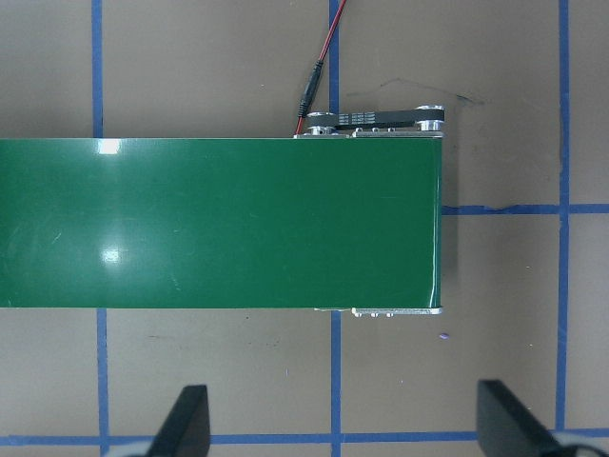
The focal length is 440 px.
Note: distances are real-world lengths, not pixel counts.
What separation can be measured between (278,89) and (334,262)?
190 mm

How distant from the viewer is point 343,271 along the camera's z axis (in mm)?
392

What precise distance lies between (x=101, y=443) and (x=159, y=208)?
0.880 feet

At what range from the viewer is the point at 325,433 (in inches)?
18.28

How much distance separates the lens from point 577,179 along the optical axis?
0.457 metres

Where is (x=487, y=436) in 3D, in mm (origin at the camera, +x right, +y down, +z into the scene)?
(56, 65, 137)

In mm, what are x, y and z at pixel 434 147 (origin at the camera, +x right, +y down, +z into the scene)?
(110, -71, 386)

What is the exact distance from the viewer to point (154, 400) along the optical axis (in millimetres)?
461

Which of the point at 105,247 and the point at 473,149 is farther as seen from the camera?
the point at 473,149

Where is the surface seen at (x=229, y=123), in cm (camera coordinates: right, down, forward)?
(-8.1, -10.8, 45.2)

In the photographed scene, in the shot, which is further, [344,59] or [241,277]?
[344,59]

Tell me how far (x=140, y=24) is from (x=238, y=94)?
123mm

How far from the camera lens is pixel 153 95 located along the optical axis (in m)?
0.451

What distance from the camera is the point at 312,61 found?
0.451 meters

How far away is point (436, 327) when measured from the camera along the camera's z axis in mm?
461

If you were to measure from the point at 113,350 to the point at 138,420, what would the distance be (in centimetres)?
7.8

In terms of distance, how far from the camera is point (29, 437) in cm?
46.2

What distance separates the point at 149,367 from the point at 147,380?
0.044ft

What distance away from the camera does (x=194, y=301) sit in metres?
0.394

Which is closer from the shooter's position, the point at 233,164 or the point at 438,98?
the point at 233,164

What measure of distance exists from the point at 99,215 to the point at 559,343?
18.75 inches
